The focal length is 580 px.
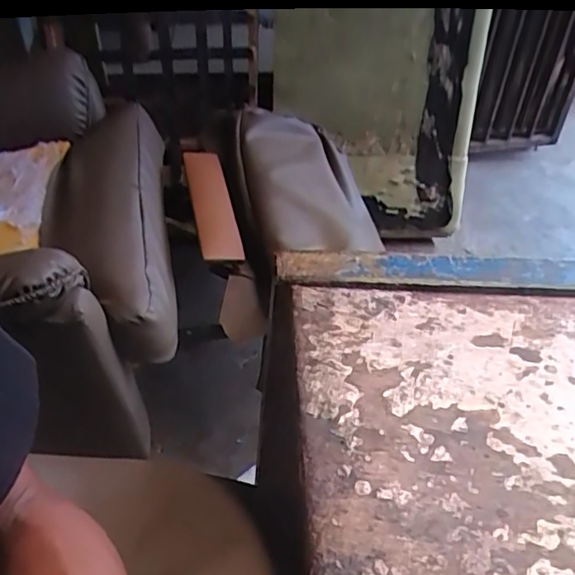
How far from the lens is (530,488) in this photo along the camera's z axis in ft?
1.419

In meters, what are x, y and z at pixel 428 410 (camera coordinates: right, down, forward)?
(0.115, 0.100, 0.476)

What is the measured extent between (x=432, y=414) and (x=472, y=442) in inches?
1.43

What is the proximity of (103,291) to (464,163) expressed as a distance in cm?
104.8

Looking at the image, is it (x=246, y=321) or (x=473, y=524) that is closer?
(x=473, y=524)

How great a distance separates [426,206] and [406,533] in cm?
137.5

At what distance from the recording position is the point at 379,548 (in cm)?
39.0

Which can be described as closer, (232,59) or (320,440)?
(320,440)

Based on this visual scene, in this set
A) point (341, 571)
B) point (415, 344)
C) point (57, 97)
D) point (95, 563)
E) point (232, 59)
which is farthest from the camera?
point (232, 59)

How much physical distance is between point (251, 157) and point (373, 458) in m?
0.943

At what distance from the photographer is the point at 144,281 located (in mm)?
941

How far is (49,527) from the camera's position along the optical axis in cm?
33.2

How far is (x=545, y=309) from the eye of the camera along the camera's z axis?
58.0cm

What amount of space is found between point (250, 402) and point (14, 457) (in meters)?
0.985

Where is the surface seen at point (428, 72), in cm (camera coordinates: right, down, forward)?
(33.5, -51.2, 139.0)

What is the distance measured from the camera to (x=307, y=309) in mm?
544

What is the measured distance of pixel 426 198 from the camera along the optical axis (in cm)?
168.0

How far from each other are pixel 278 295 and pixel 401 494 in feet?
0.741

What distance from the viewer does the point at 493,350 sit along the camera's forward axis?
53.3 centimetres

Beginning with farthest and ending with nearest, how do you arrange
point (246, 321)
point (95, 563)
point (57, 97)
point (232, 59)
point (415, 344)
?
point (232, 59) > point (57, 97) > point (246, 321) > point (415, 344) > point (95, 563)

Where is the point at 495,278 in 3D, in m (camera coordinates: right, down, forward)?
(0.210, -0.009, 0.591)

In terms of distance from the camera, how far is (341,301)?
1.829 ft

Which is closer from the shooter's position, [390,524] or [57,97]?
[390,524]
